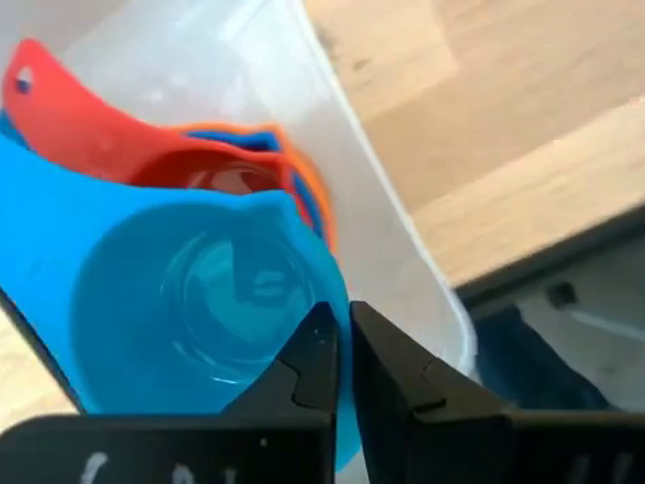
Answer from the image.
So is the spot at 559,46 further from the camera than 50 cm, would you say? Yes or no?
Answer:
no
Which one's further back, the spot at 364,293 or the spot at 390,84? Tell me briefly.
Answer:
I'd go with the spot at 364,293.
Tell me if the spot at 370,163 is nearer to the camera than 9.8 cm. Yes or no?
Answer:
no
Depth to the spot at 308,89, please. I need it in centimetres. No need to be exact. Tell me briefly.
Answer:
Around 20 cm.
